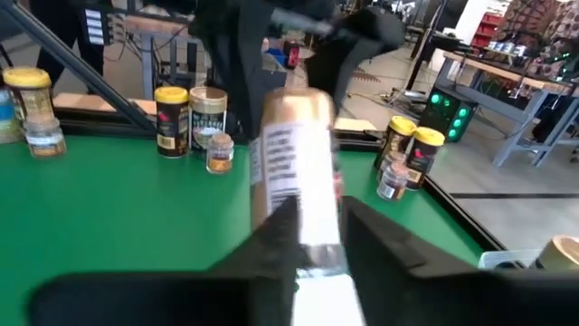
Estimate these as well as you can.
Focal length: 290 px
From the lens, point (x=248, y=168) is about 50cm away.
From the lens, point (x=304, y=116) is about 17cm away.
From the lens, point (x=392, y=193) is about 48cm away.
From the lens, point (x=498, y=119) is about 345cm away.
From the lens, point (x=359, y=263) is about 8cm away.
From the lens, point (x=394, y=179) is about 48cm away.
